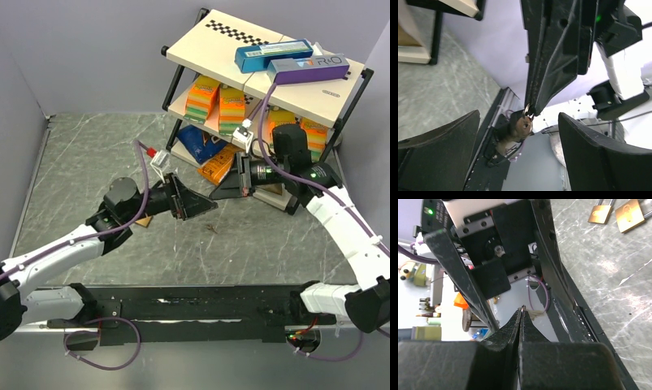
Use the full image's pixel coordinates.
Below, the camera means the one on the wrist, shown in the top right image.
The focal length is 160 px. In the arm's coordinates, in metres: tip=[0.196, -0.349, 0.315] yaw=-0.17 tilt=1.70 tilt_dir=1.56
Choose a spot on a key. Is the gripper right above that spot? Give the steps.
Key: pixel (525, 124)
Going straight down, the gripper lands at: (518, 115)
Error right in the picture ≈ -0.002 m
Error up in the picture ≈ -0.019 m
Picture right, in the arm's axes = (cos(yaw), sin(yaw)) = (cos(-0.17), sin(-0.17)) = (0.986, -0.169)
Picture up, in the arm's axes = (-sin(yaw), cos(yaw)) = (0.169, 0.986)
Move = error right × picture right + error up × picture up = -0.002 × (0.986, -0.169) + (-0.019) × (0.169, 0.986) = (-0.005, -0.018) m
New position = tip + move = (0.196, -0.349) + (-0.005, -0.018) = (0.191, -0.367) m
Length of the move = √((-0.005)² + (-0.018)²) = 0.019 m
Lined up (within 0.02 m)? 0.019 < 0.02, so yes
